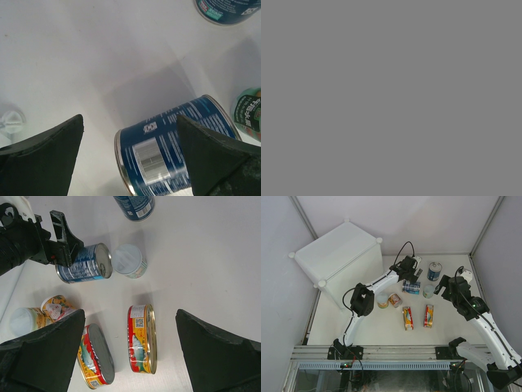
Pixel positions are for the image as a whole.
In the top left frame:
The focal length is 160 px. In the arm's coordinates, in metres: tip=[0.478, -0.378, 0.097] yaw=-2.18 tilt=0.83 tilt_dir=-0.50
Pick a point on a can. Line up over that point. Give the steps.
Can: pixel (175, 147)
Going straight down, the gripper lands at: (136, 108)
Error right in the picture ≈ 0.042 m
Error up in the picture ≈ -0.025 m
Picture right, in the arm's axes = (cos(yaw), sin(yaw)) = (cos(-2.18), sin(-2.18)) = (-0.572, -0.820)
Picture up, in the arm's axes = (-sin(yaw), cos(yaw)) = (0.820, -0.572)
Move = error right · picture right + error up · picture up = 0.042 · (-0.572, -0.820) + (-0.025) · (0.820, -0.572) = (-0.045, -0.020) m
New position = tip + move = (0.478, -0.378) + (-0.045, -0.020) = (0.433, -0.398) m
Length of the move = √((-0.045)² + (-0.020)²) = 0.049 m
Lined up to begin with (within 0.02 m)? 0.049 ≥ 0.02, so no
